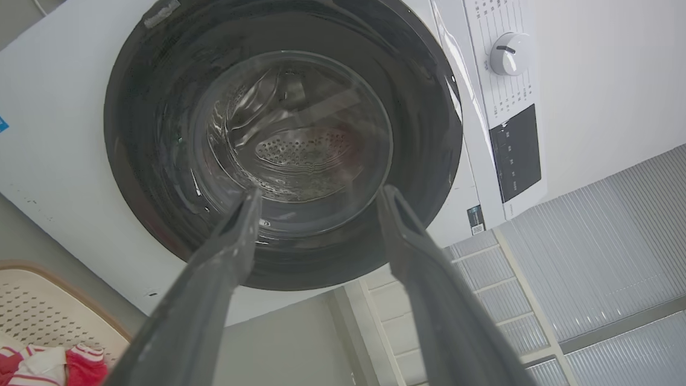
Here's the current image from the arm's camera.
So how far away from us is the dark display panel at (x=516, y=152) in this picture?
51.0 centimetres

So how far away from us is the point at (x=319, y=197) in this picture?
54.6 centimetres

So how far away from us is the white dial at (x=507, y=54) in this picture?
39.8 centimetres

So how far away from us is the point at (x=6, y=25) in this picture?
54.9 centimetres

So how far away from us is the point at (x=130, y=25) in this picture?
32.7 centimetres

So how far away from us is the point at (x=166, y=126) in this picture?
38.1 centimetres

